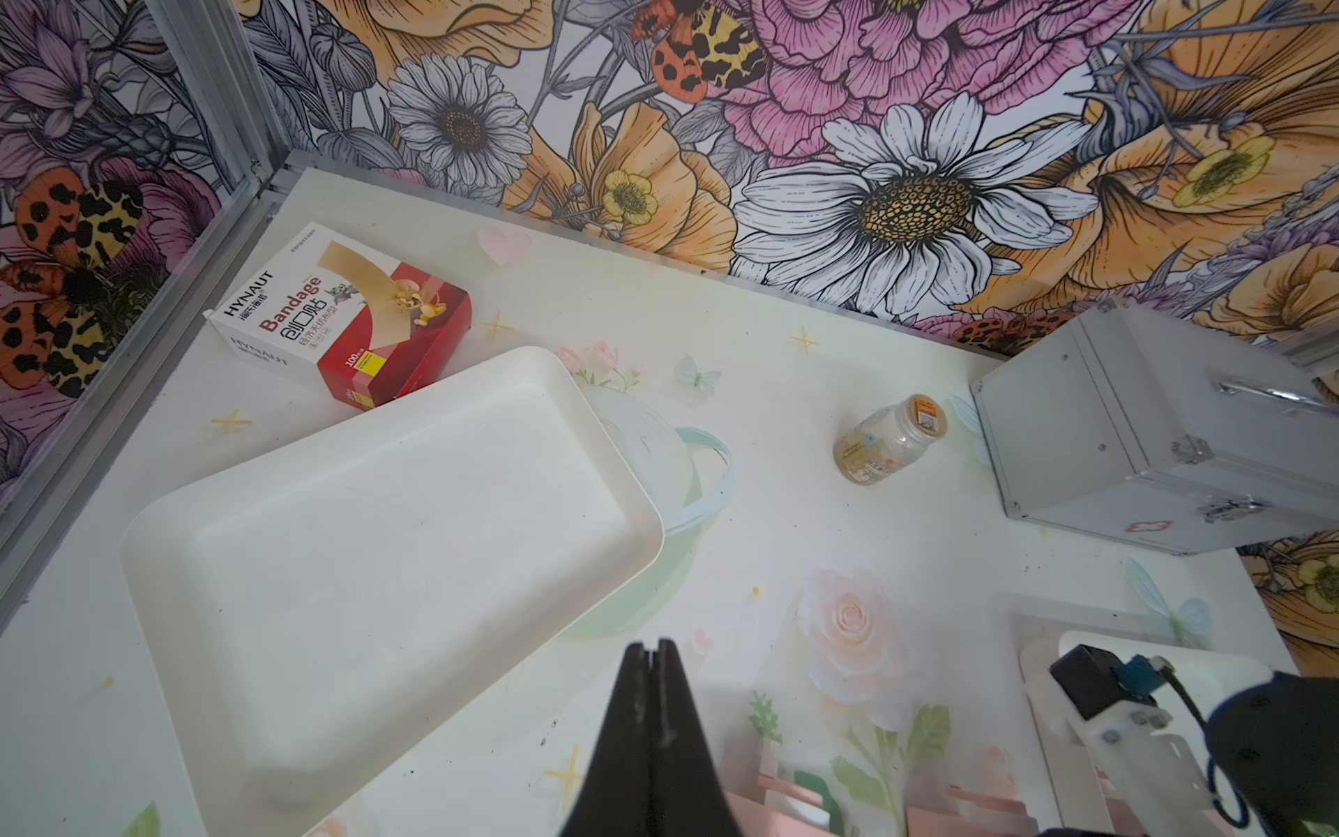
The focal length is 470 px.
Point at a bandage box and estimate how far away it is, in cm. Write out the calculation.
Pixel: (340, 319)
Edge pixels: (309, 381), (374, 249)
Apparent size = √((374 - 309)² + (381 - 249)²) = 147 px
True size ≈ 10.7 cm
Distance from the camera = focal length · true size / apparent size = 470 · 10.7 / 147 = 34.2 cm
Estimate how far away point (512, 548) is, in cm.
34.1
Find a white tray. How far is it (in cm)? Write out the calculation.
Pixel: (166, 522)
Edge pixels: (330, 427), (450, 716)
Apparent size = √((450 - 330)² + (716 - 427)²) = 313 px
True size ≈ 18.9 cm
Distance from the camera = focal length · true size / apparent size = 470 · 18.9 / 313 = 28.4 cm
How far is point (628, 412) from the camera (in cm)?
42.5
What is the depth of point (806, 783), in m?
0.328
